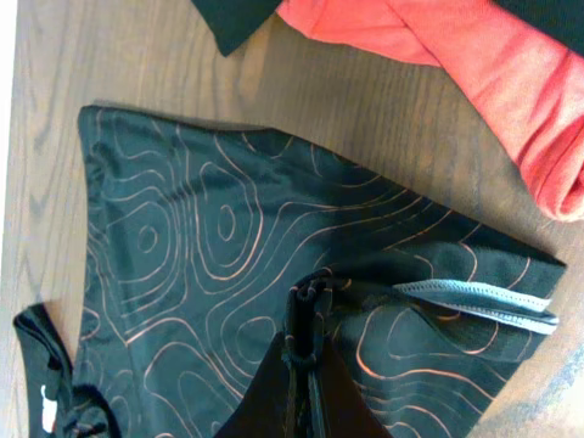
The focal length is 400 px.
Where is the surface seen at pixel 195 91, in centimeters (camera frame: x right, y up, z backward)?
(-7.0, 9.2, -28.7)

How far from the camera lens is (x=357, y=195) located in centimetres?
22.3

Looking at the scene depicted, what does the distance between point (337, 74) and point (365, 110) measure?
2.7cm

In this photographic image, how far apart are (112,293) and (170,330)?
0.262 feet

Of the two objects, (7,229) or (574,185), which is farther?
(7,229)

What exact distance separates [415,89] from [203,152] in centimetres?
15.0

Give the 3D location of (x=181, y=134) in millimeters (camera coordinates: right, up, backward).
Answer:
(-80, 62, -290)

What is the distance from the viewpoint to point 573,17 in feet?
0.478

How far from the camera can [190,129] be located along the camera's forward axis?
0.285m

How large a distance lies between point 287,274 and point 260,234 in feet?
0.108

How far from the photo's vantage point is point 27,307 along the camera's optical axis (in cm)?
47.6

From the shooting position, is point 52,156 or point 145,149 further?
point 52,156

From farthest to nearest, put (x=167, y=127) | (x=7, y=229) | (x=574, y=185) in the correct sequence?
(x=7, y=229) > (x=167, y=127) > (x=574, y=185)

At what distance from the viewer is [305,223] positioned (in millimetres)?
242

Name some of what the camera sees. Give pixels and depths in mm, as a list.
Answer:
- red garment (546, 135): 163 mm

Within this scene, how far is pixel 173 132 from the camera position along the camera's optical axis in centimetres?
29.5

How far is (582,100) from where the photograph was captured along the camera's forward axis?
15.4 cm

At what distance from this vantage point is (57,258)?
424 mm
